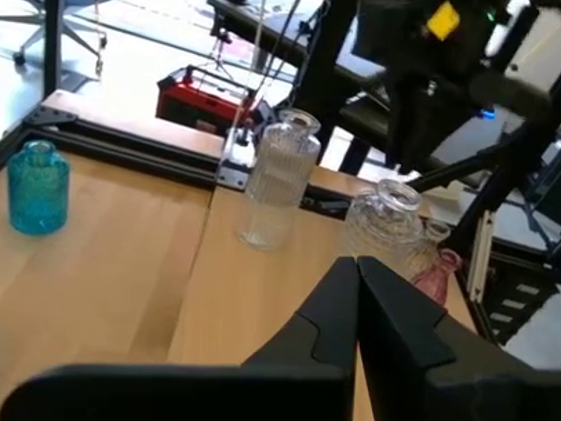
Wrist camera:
<question>Can u tell how long the teal vase is
Answer in centimetres. Number only.</question>
<answer>11.5</answer>
<question>the depth at the teal vase, in centimetres? Number only.</question>
<answer>51.0</answer>
